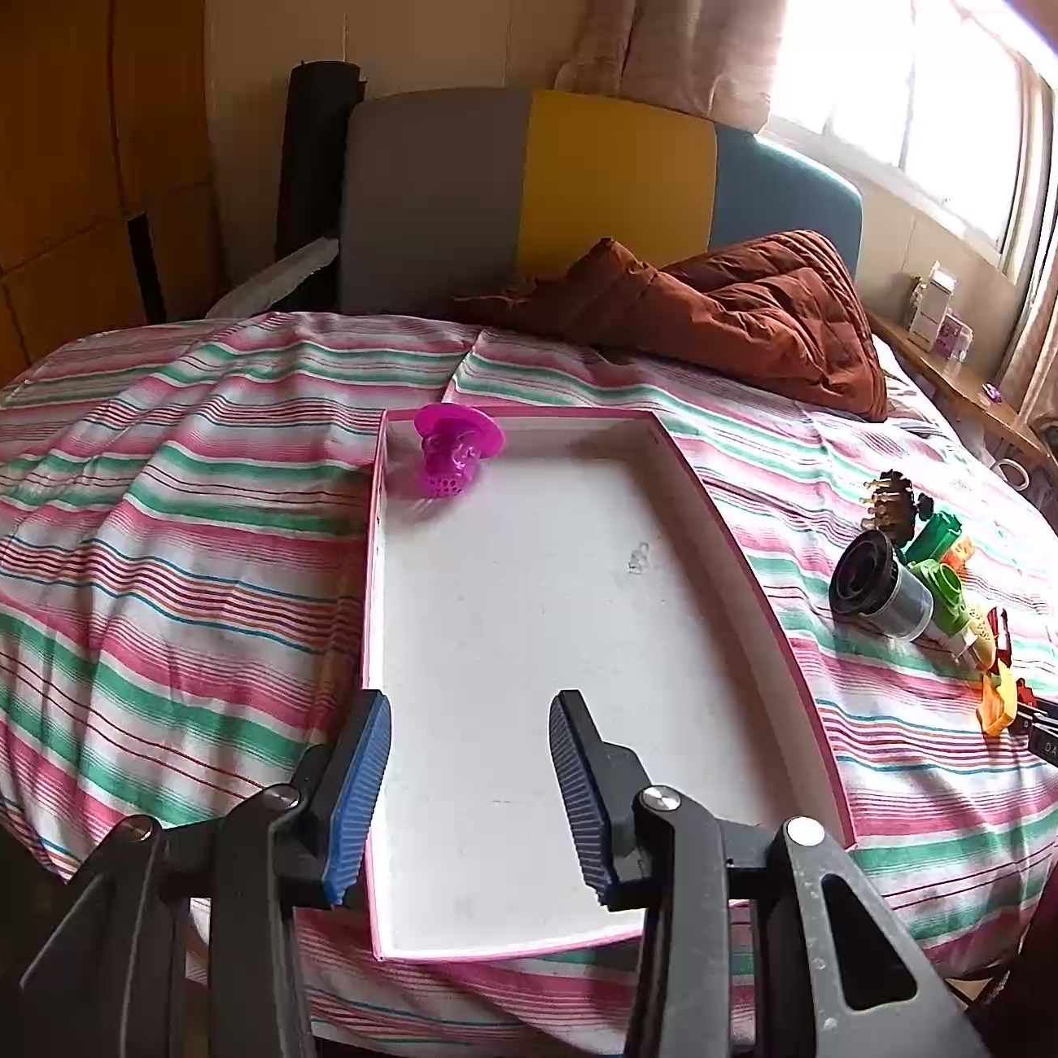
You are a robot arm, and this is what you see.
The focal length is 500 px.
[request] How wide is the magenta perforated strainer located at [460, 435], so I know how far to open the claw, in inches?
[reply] 1.8
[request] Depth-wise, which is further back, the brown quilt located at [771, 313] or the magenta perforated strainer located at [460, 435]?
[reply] brown quilt
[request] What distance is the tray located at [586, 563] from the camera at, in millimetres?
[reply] 265
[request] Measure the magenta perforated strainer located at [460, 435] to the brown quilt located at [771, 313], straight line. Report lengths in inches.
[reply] 17.4
